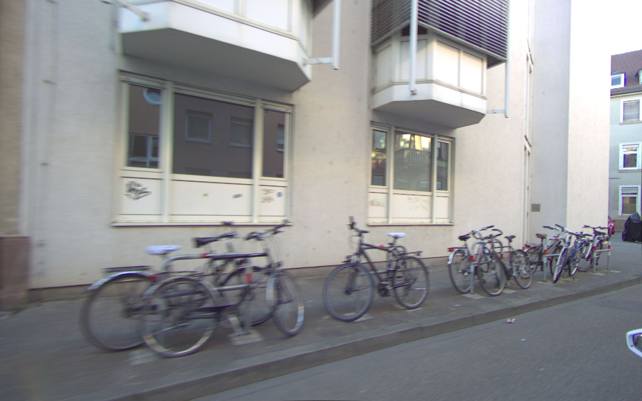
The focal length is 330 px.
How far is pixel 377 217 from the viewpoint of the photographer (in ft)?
23.7

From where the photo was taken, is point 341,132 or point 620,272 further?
point 620,272

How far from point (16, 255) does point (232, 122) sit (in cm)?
332

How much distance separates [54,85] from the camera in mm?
4266

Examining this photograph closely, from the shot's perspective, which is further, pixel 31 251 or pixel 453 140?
pixel 453 140

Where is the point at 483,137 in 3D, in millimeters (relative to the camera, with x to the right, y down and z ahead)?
(4367, -1727, 9014)

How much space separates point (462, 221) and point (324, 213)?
14.0ft

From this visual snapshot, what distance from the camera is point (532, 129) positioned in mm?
12000

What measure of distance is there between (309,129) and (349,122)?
0.98 metres

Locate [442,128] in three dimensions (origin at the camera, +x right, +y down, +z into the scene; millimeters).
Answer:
(2934, -1774, 8131)

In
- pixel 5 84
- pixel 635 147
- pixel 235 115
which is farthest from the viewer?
pixel 635 147

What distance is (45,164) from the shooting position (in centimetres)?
422

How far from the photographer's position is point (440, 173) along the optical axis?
8661 mm

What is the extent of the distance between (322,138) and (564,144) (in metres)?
9.87

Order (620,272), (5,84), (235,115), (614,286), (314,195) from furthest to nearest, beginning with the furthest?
(620,272), (614,286), (314,195), (235,115), (5,84)

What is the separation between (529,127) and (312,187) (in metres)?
9.96

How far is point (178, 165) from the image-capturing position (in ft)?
16.9

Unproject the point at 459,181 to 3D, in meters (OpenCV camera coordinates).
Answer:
(3.51, -0.52, 8.51)

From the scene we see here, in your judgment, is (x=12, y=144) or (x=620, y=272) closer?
(x=12, y=144)

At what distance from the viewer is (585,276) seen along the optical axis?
23.6ft

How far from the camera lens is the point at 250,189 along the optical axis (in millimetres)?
5710

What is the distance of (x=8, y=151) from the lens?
13.2 feet

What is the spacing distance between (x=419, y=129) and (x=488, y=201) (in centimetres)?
312
